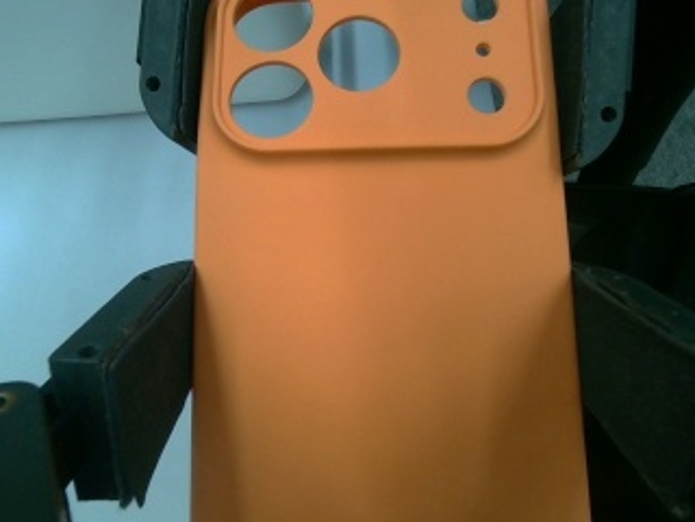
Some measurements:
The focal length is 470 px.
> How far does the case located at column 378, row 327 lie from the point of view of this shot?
8.4 centimeters
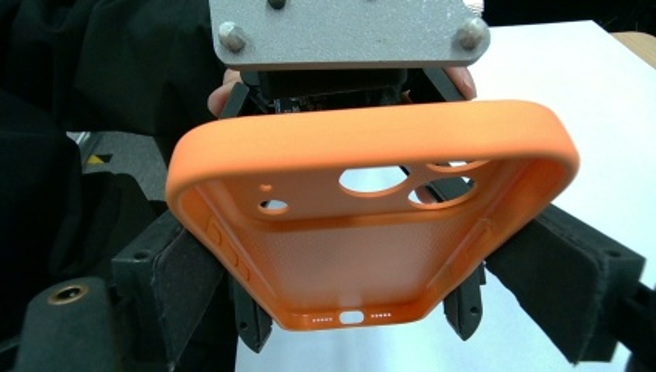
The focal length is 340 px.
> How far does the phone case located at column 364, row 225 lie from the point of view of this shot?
8.2 centimeters
